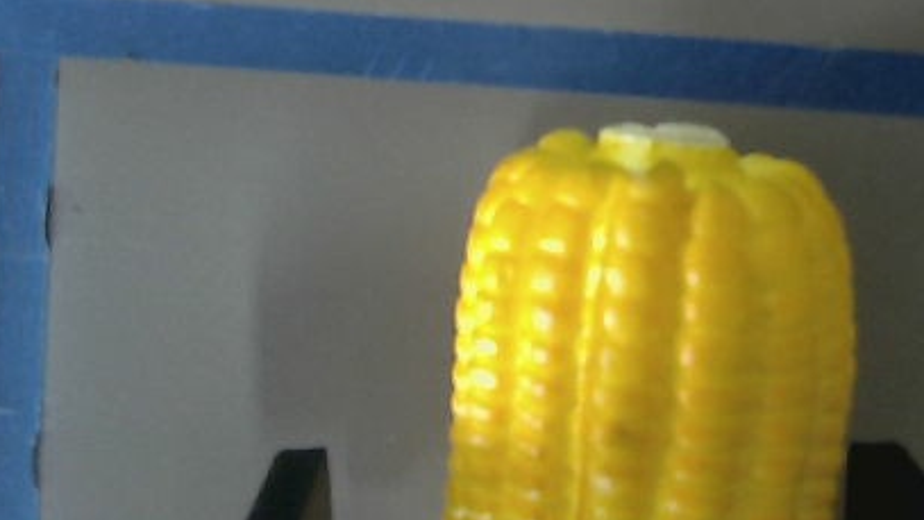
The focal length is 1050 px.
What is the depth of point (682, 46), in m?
0.160
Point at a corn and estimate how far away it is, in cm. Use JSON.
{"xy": [654, 316], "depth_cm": 11.6}
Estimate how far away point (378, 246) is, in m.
0.165
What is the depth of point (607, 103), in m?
0.162
